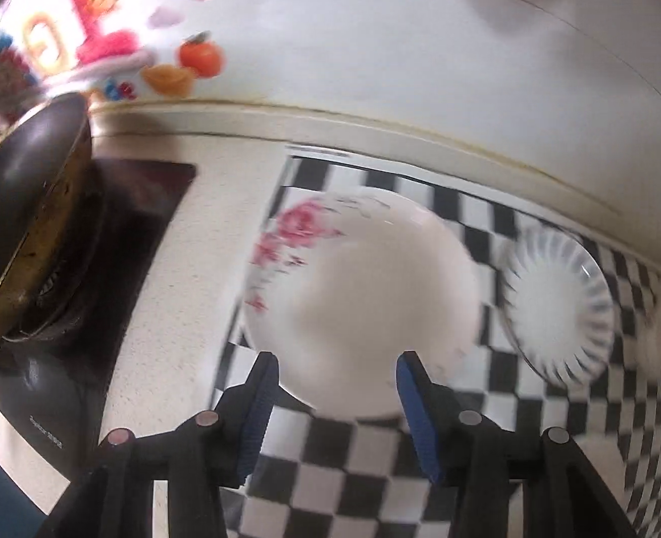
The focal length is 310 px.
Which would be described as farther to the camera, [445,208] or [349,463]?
[445,208]

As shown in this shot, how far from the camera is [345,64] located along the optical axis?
27.9 centimetres

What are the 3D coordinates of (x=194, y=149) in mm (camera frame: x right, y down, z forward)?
(-199, -176, 403)

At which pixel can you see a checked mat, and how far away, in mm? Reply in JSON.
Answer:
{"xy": [334, 490], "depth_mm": 244}

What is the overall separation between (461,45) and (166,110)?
0.40m

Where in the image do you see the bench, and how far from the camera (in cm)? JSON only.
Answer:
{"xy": [171, 257], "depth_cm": 33.8}

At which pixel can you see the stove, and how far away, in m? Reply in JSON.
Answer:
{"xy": [132, 206], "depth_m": 0.361}

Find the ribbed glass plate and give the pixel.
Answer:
(555, 307)

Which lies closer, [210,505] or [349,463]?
[210,505]

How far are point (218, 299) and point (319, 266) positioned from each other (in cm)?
11.6

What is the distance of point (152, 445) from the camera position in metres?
0.06

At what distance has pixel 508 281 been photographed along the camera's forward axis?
1.113 feet

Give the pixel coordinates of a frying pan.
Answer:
[4, 232]

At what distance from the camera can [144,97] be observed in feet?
1.17

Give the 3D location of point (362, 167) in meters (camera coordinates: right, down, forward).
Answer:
(0.041, -0.130, 0.384)

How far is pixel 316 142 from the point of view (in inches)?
15.29

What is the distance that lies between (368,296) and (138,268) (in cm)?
27.4

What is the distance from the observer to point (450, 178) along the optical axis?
37.9 centimetres

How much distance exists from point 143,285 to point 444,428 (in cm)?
35.5

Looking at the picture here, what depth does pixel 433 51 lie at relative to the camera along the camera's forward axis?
0.24m

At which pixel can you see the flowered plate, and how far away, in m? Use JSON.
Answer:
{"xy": [358, 303], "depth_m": 0.309}

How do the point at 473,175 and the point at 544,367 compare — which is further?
the point at 473,175

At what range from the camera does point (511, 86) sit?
23.6cm
